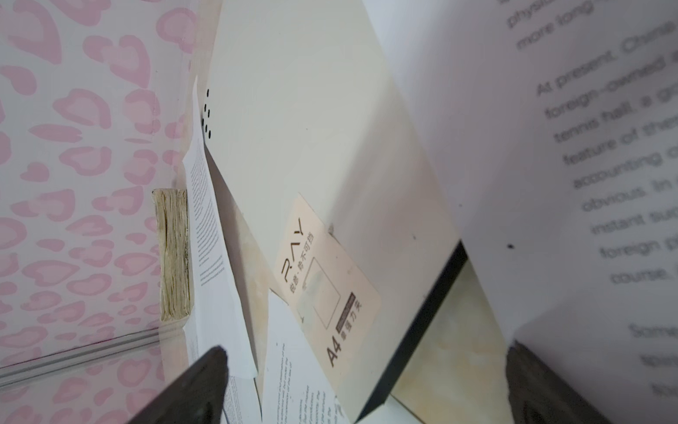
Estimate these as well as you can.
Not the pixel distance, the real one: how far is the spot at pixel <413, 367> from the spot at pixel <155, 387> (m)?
Approx. 0.942 meters
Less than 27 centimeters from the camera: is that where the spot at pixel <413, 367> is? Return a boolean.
True
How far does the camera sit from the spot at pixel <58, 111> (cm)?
Approx. 45.7 centimeters
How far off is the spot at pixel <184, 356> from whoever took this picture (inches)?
Approx. 22.3 inches
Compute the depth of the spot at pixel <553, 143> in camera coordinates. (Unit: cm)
Approx. 7.9 centimeters
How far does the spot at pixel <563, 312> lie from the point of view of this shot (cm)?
Approx. 8.2 centimeters
